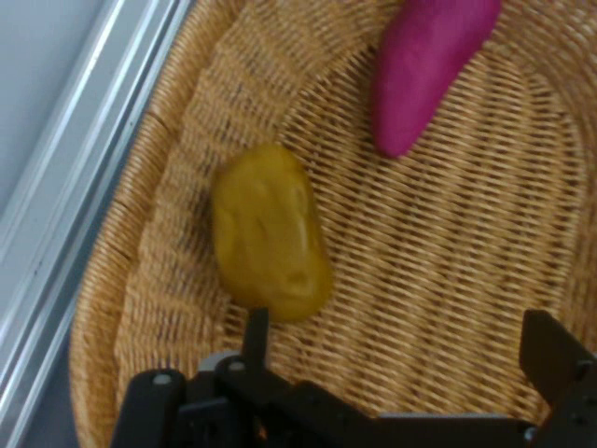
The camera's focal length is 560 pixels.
- How much distance separates the camera from the point at (424, 70)?
- About 29.6 cm.
- What's the camera's distance to the point at (144, 52)?
- About 44.4 cm.
- Depth estimate for the point at (220, 182), please.
- About 28.7 cm.
- The point at (219, 236) is how far from the point at (220, 182)?
- About 2.8 cm.
- How far does the camera sit from the point at (226, 20)?
- About 30.2 cm.
- Please report the distance between the lens and the point at (434, 378).
- About 29.6 cm.
- What distance is the point at (443, 374) from the camera at?
- About 29.6 cm.
